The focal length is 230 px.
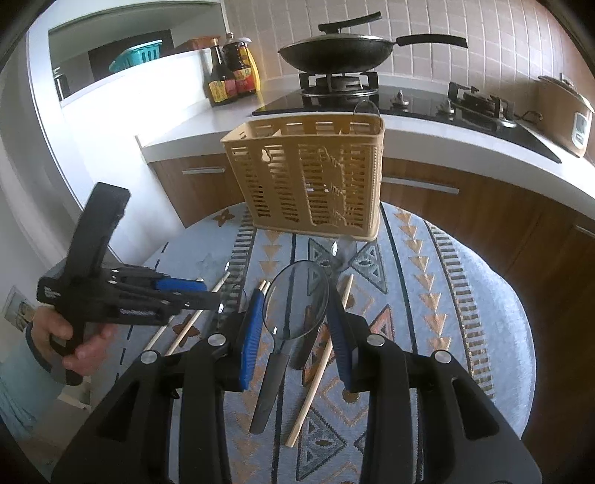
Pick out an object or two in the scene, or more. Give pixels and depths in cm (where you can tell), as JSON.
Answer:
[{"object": "blue patterned cloth", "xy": [428, 298], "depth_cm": 21.9}, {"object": "tan slotted utensil basket", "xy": [309, 175], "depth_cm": 24.3}, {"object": "metal spoon", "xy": [294, 305]}, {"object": "rice cooker", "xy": [565, 115]}, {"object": "gas stove", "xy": [372, 97], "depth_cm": 45.2}, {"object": "wok", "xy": [338, 48], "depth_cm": 35.9}]

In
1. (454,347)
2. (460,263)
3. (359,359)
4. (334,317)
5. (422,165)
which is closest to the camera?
(359,359)

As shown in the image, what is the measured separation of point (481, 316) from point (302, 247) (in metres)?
0.244

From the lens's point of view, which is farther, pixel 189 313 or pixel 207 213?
pixel 207 213

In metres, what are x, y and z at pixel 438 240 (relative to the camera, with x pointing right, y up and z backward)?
(0.191, 0.003, -0.267)

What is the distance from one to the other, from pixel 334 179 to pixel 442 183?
0.228m

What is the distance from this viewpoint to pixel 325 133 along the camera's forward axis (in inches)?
10.45

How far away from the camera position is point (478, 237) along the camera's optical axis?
36.2 cm

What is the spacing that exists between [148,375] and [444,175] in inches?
16.49

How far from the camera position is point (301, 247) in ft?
0.994

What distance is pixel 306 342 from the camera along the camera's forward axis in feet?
0.707

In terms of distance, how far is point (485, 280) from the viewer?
0.691 ft

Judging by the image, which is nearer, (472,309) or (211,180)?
(472,309)

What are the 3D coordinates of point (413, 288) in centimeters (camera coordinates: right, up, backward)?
(13.2, -5.2, -23.2)

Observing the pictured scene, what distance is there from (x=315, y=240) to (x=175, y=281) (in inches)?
7.27

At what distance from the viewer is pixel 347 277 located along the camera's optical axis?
0.852 ft

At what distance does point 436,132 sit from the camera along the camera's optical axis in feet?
0.909

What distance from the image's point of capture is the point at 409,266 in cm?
25.2
